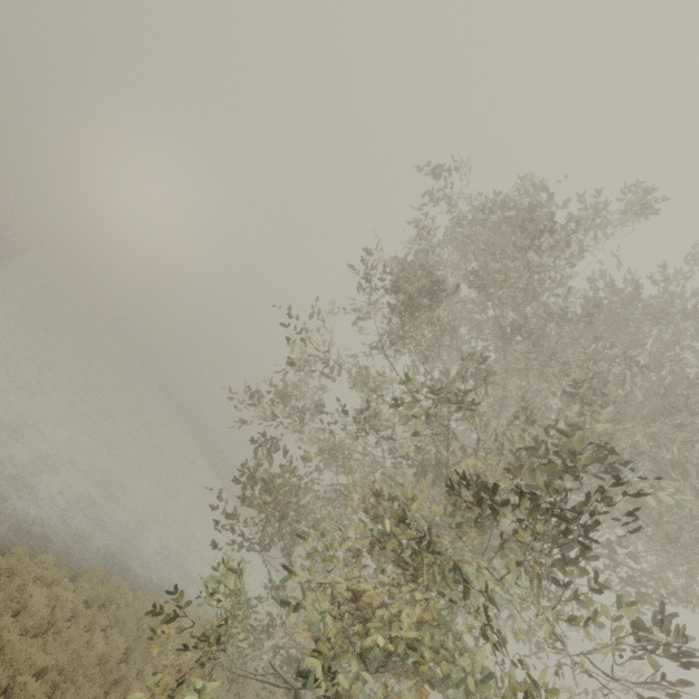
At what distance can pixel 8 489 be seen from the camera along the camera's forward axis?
44.2 ft

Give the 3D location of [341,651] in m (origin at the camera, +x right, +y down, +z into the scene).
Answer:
(-0.10, 3.72, 5.05)

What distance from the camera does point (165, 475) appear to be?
29603mm

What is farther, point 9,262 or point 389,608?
point 9,262

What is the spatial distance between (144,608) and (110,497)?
7775 millimetres

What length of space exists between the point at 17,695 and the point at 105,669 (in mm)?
2467

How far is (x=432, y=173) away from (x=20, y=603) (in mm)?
14549

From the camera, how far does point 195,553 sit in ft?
73.0

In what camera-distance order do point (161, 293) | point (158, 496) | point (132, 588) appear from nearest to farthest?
point (132, 588) → point (158, 496) → point (161, 293)

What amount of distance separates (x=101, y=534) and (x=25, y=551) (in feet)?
17.3

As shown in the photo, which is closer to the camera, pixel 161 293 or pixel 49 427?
pixel 49 427

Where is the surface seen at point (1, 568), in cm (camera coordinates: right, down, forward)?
(-889, 561, 1037)

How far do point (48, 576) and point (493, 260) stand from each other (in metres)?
14.2

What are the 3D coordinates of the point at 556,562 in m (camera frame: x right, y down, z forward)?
(2.37, 2.44, 4.75)

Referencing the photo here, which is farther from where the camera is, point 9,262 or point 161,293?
point 161,293

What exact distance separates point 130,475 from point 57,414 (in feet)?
17.1

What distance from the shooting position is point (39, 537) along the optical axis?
12711 millimetres

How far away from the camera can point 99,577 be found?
40.8 feet

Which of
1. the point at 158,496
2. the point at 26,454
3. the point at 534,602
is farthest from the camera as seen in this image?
the point at 158,496

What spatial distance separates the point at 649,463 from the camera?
33.9 feet

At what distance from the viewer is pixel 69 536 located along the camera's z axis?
14.1 metres

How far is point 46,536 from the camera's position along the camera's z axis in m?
13.0
